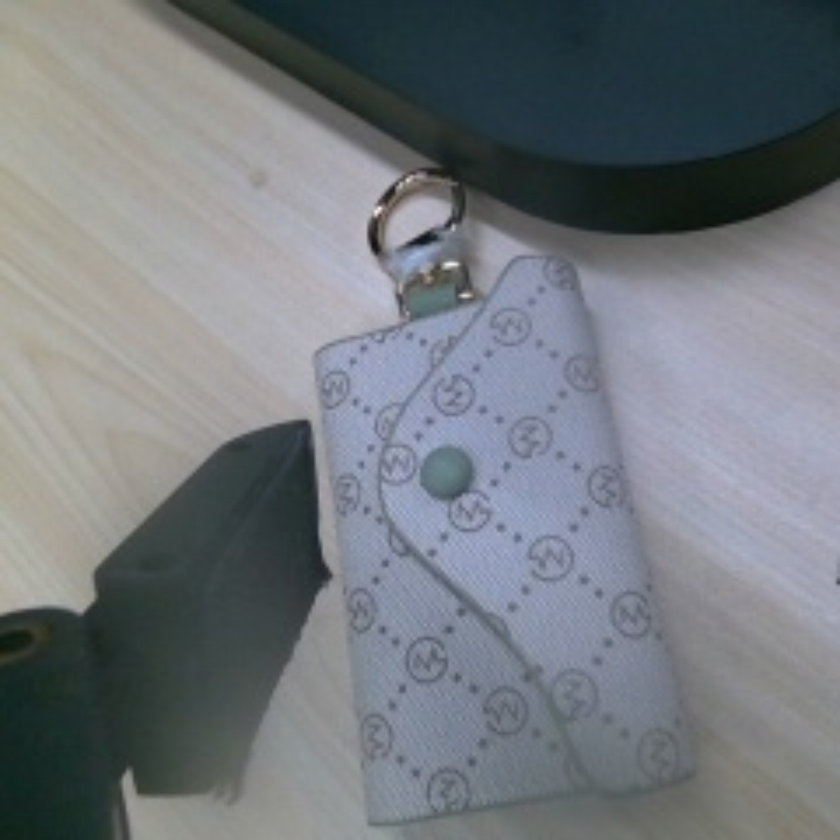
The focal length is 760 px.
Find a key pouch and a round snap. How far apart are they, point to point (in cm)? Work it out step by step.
Key pouch: pixel (516, 698), depth ≈ 14.1 cm
Round snap: pixel (446, 463), depth ≈ 15.0 cm
Difference across the image ≈ 4.5 cm
Depth difference = 15.0 - 14.1 = 0.9 cm
Distance = sqrt(difference across the image^2 + depth difference^2) = sqrt(4.5^2 + 0.9^2) = 4.6 cm
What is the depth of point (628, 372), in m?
0.178
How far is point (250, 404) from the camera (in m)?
0.197
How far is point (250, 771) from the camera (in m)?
0.171
